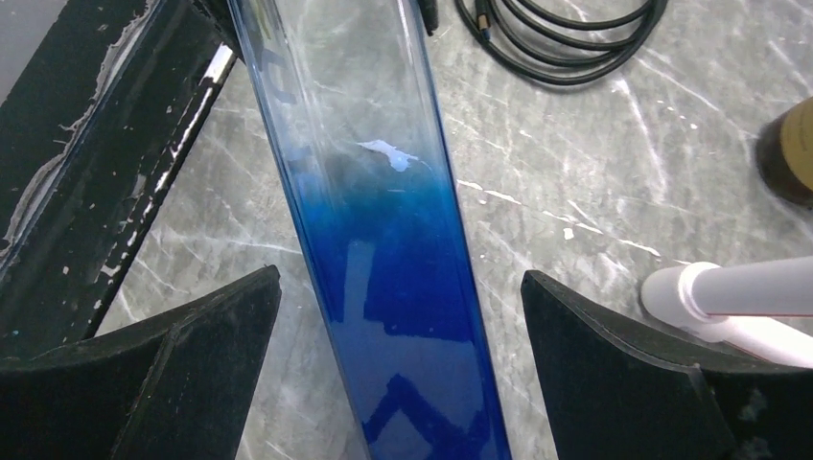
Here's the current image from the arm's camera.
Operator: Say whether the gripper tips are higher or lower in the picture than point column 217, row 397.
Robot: higher
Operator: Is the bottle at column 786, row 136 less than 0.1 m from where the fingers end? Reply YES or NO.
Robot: NO
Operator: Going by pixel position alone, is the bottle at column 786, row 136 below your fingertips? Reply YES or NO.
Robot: NO
